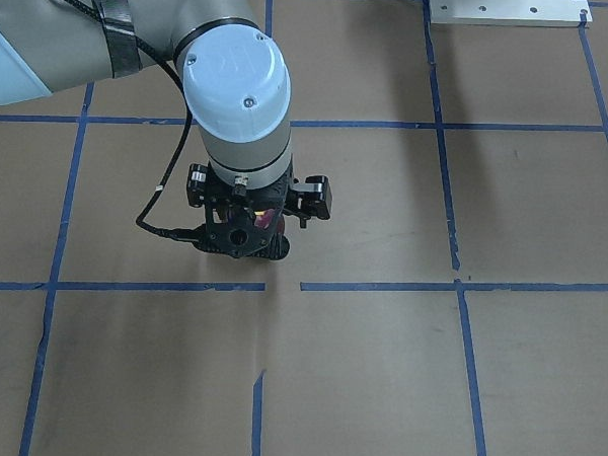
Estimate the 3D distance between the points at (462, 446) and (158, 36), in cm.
53.8
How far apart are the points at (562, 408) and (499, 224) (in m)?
0.234
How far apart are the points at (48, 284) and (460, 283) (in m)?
0.497
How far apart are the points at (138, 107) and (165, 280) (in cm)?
26.2
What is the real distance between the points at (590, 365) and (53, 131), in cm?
74.1
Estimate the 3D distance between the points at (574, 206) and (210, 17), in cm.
59.5
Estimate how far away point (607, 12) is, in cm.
110.0
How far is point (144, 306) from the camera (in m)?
0.833
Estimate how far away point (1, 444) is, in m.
0.748
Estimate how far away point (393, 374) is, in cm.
80.5
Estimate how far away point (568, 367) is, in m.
0.823
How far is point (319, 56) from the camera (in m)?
1.035
